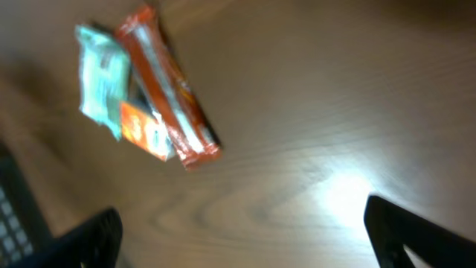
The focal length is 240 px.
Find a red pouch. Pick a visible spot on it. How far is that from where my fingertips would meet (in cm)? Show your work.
Where the fingertips would meet: at (235, 221), depth ≈ 9.5 cm
Red pouch: at (139, 36), depth ≈ 27.7 cm
Forward = object depth - fingertip depth = 27.7 - 9.5 = 18.2 cm
Right of the fingertips ≈ -11.1 cm
Down from the fingertips ≈ -14.6 cm
Distance = sqrt(forward^2 + right^2 + down^2) = sqrt(18.2^2 + (-11.1)^2 + (-14.6)^2) = 25.8 cm
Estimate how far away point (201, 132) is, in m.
0.269
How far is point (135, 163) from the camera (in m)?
0.356
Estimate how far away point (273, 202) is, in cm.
26.9
